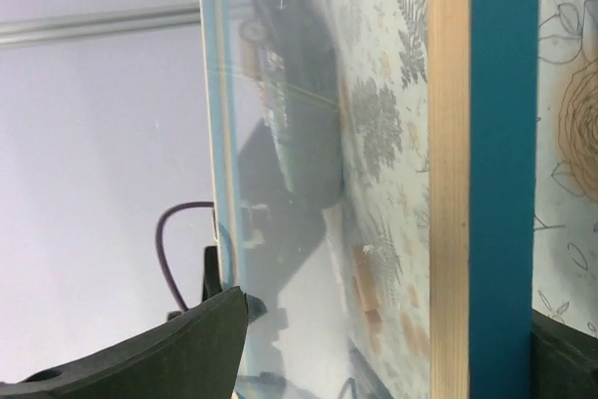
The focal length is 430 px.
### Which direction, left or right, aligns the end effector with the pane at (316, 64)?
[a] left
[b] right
a

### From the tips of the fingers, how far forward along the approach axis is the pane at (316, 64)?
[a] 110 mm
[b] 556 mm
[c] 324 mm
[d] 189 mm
c

